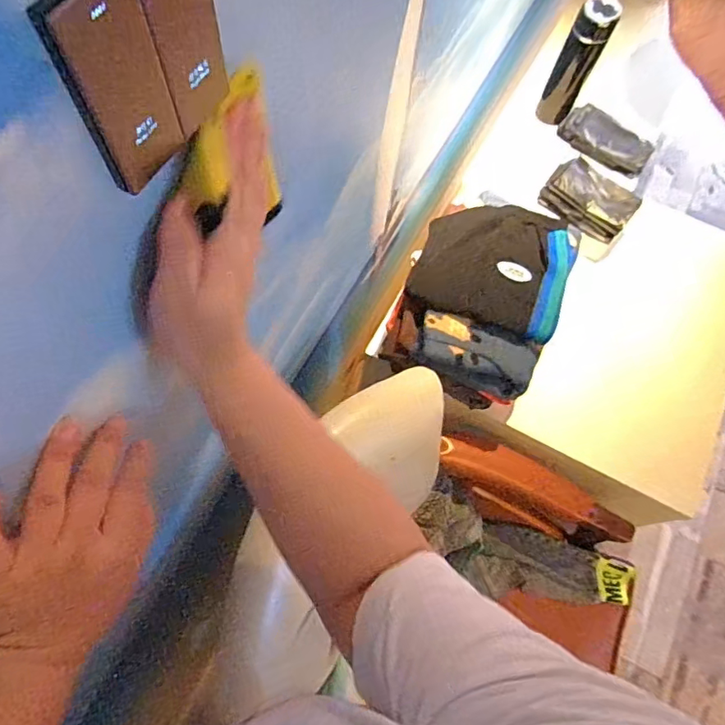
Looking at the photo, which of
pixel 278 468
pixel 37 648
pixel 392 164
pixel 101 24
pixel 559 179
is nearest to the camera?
pixel 101 24

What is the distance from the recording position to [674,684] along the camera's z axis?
142.5 centimetres

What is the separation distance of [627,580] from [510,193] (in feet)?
2.58

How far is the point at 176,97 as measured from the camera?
0.25 metres

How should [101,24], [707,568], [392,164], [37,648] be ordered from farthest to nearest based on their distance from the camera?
[707,568] > [392,164] > [37,648] > [101,24]

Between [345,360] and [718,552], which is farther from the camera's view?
[718,552]

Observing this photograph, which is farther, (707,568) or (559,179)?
(707,568)

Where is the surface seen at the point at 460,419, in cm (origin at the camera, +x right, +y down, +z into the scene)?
(17.5, 10.7, 94.6)

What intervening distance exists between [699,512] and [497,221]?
1345mm

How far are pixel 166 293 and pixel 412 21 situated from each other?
403 mm

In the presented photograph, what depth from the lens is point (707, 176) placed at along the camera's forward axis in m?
1.91

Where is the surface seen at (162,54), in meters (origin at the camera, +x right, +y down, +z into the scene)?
(-0.089, -0.136, 0.230)

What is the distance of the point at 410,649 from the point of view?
309mm

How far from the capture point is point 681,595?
1.52m

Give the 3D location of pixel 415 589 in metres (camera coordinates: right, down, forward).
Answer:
(0.034, 0.152, 0.339)

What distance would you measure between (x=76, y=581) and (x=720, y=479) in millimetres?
1868

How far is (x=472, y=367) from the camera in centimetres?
76.4

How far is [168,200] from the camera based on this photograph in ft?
0.94

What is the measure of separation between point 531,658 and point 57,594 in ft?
0.92

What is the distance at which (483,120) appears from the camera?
3.567 ft

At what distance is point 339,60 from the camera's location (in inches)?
18.87

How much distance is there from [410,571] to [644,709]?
148 millimetres

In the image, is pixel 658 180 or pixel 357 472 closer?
pixel 357 472
